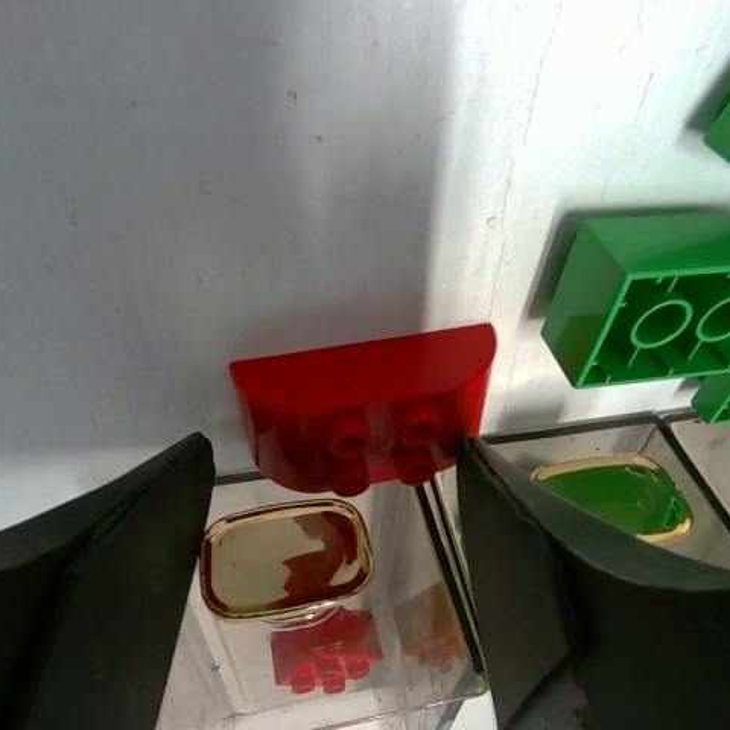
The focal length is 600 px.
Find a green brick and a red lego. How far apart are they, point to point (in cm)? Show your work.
Green brick: at (686, 295), depth ≈ 12.3 cm
Red lego: at (342, 418), depth ≈ 12.8 cm
Offset in the image plane ≈ 7.6 cm
Depth offset = 12.8 − 12.3 = 0.5 cm
Straight-line distance = √(offset in the image plane² + depth offset²) = √(7.6² + 0.5²) = 7.6 cm
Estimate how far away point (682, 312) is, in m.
0.124
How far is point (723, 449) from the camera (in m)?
0.176
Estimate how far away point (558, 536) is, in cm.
8.1
